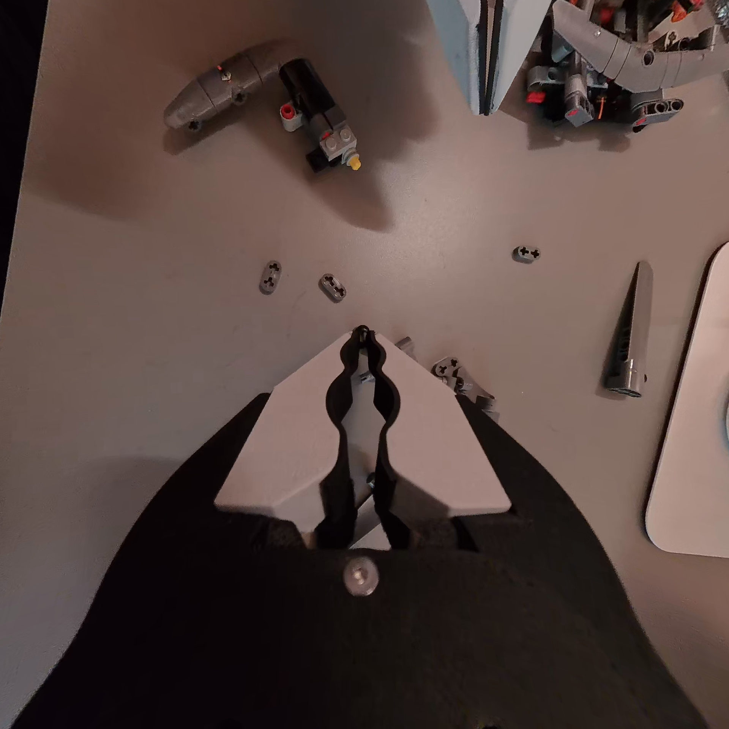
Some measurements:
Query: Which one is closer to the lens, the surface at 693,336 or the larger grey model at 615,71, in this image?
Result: The larger grey model at 615,71.
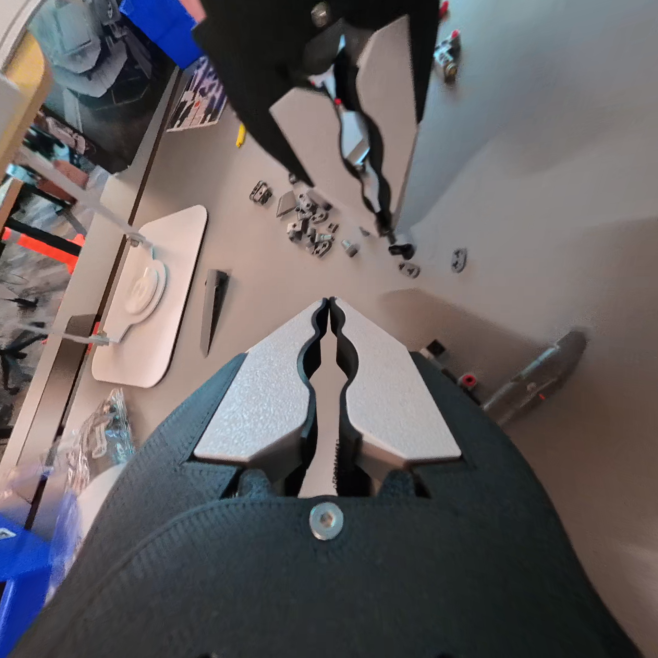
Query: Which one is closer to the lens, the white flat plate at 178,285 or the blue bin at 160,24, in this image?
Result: The white flat plate.
